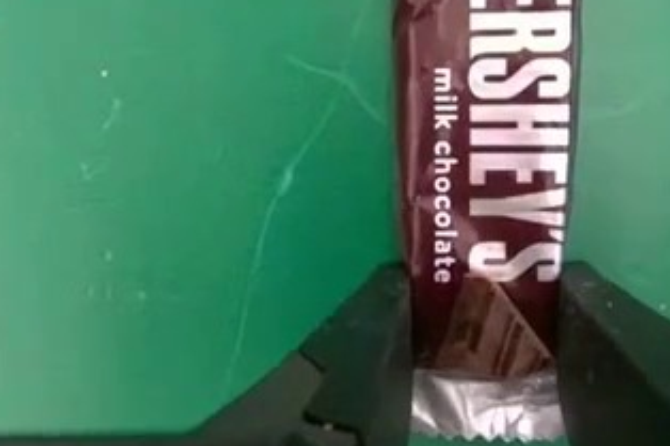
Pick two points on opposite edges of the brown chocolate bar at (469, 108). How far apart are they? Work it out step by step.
Real span ≈ 2.3 cm
Endpoints: (399, 101), (573, 120)
Span in pixels = √((573 − 399)² + (120 − 101)²) = 175 px
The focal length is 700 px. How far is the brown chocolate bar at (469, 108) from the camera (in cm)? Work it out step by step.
Distance from the camera = focal length × real span ÷ span in pixels = 700 × 2.3 ÷ 175 = 9.2 cm
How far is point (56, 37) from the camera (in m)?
0.10
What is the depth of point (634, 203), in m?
0.10
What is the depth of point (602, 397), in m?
0.08
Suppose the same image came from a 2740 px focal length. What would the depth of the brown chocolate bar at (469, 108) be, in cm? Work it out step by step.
Distance from the camera = focal length × real span ÷ span in pixels = 2740 × 2.3 ÷ 175 = 36.0 cm
